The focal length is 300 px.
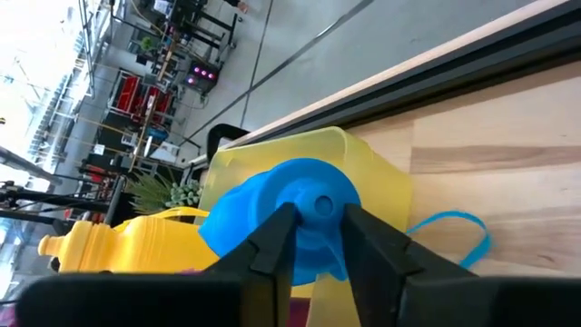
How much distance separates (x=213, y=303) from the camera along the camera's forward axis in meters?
0.035

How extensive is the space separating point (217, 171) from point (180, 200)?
0.152 metres

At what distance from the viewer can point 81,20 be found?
172.17 inches

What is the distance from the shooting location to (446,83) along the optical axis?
0.176 meters

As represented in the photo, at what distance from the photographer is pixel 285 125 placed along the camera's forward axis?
34.0cm

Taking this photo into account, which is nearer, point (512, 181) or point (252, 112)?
point (512, 181)

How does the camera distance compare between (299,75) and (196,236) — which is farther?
(299,75)

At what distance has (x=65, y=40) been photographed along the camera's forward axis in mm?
4314

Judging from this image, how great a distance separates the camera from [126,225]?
0.290m

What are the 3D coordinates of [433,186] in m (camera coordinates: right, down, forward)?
(0.088, 0.013, 0.181)

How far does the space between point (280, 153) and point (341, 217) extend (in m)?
0.159

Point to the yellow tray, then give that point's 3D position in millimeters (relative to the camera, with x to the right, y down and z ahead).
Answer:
(363, 173), at (45, 4, 181)

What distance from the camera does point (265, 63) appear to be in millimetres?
3130

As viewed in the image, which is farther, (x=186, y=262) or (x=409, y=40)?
(x=409, y=40)

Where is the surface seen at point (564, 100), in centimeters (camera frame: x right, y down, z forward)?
(12.8, -3.1, 13.7)

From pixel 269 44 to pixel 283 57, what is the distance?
1.834ft

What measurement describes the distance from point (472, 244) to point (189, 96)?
5538mm

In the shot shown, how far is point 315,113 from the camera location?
29.0cm
